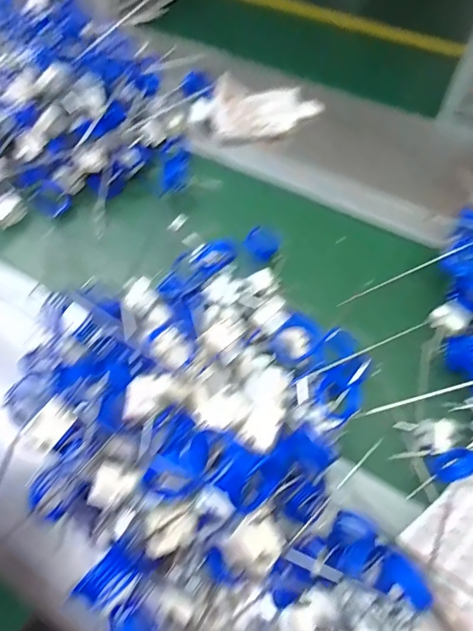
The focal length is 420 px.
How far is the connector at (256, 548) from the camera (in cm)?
31.4
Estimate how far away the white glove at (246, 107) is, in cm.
72.6
